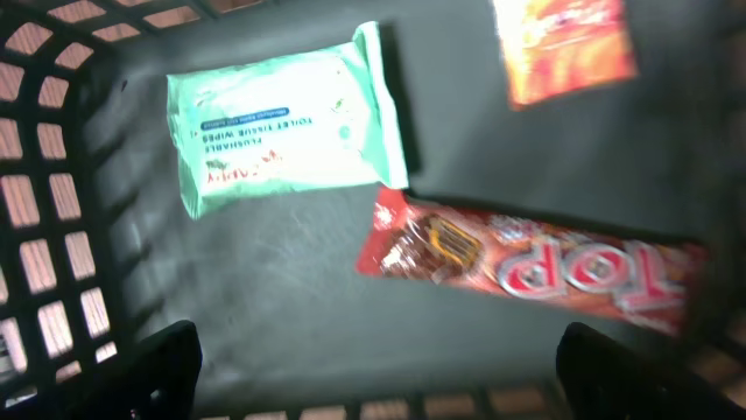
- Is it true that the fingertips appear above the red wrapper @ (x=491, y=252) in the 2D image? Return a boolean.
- False
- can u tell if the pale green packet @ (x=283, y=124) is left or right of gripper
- Left
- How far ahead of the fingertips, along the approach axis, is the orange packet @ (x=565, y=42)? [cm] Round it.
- 13cm
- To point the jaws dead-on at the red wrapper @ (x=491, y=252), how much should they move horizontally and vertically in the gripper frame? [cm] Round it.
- Right 6cm and down 4cm
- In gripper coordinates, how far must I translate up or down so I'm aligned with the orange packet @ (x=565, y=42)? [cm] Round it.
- Up 7cm
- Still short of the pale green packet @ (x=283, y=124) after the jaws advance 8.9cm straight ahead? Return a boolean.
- True
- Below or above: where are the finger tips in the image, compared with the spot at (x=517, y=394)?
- Above
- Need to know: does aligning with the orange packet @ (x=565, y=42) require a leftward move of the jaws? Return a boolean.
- False
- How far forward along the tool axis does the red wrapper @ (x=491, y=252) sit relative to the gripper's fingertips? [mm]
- 102mm
